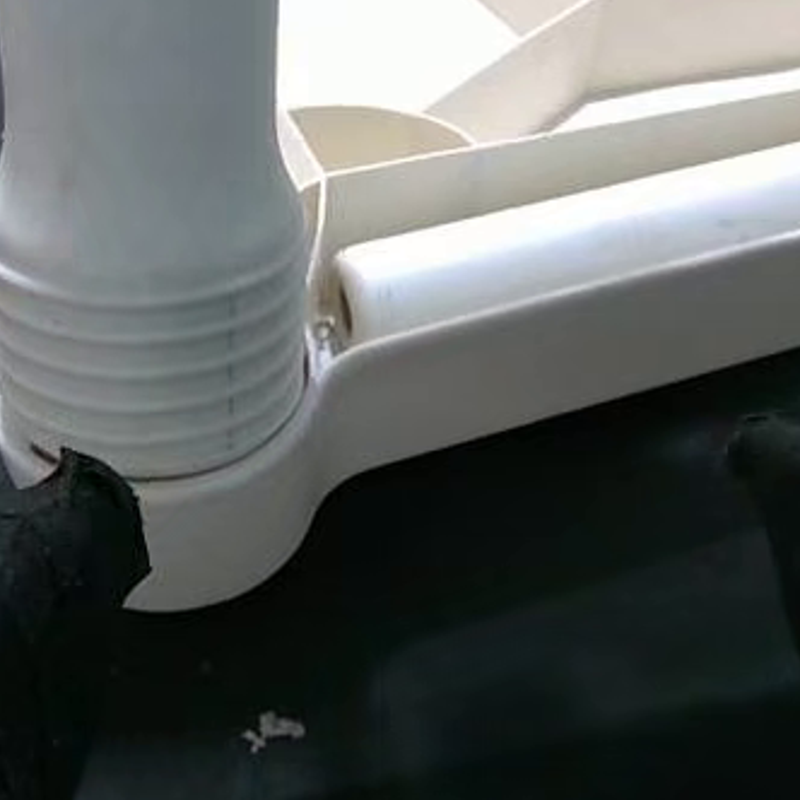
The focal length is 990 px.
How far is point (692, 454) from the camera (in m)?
0.202
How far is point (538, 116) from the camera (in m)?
0.265
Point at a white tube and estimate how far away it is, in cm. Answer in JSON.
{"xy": [143, 239], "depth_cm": 12.7}
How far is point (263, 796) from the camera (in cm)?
15.7
